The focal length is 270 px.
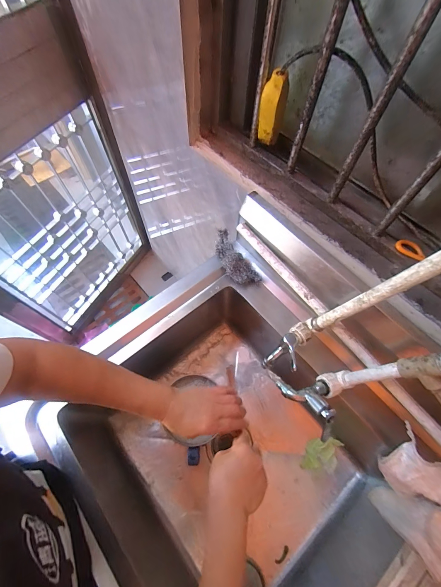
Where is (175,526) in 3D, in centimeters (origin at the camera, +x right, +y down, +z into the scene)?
(-9.6, 49.6, 56.8)

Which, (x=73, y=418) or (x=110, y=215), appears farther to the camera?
(x=110, y=215)

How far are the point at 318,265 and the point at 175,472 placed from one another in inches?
22.13

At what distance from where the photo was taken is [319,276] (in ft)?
1.557

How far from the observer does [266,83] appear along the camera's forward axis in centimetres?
45.9

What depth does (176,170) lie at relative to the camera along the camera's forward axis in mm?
1185

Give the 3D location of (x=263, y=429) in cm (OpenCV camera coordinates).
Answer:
(10.6, 33.6, 66.2)

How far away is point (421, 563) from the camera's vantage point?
15.34 inches

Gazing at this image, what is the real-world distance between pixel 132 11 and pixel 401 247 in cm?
70.9

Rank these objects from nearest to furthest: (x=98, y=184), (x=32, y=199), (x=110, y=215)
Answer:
(x=32, y=199), (x=98, y=184), (x=110, y=215)

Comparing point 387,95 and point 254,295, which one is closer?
point 387,95

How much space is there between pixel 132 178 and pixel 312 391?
3.534 feet

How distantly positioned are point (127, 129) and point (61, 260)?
0.535 metres

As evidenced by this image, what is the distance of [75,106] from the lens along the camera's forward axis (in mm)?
775

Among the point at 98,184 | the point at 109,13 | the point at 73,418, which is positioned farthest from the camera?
the point at 98,184

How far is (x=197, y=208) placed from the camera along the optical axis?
1.429 meters

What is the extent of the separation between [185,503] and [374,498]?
386 mm

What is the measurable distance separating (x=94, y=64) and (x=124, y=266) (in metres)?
0.839

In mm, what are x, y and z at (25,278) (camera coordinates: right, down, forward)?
(-682, -53, 931)

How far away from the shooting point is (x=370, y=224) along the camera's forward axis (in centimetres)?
48.5

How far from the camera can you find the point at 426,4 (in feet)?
0.916

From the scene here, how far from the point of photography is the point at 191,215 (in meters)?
1.456

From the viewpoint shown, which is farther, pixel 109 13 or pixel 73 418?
pixel 109 13
